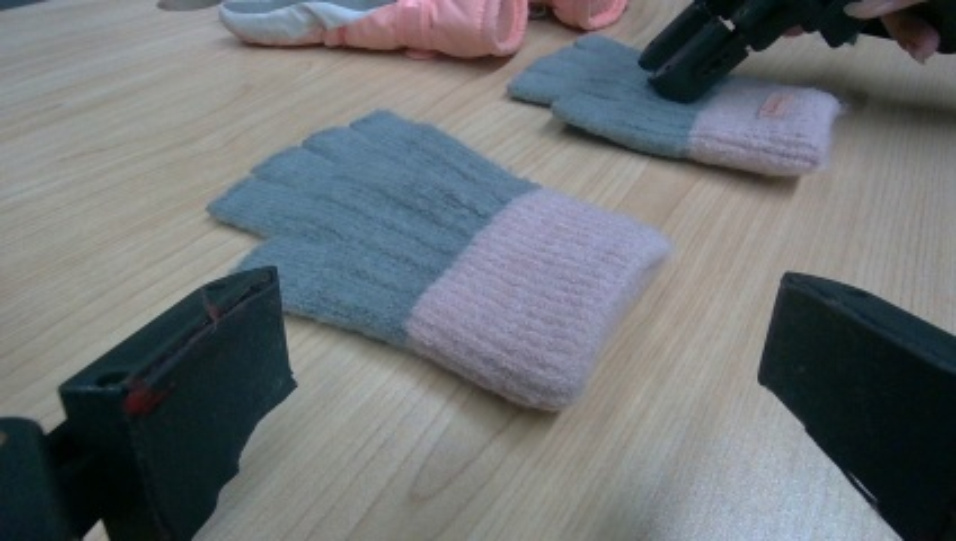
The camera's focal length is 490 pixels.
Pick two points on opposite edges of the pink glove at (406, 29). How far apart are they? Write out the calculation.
Physical span ~ 18.5 cm
Opposite edges: (228, 29), (524, 29)
Span in the image = 524 - 228 = 296 px
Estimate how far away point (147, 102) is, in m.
0.26
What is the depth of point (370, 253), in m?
0.17
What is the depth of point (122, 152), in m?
0.23
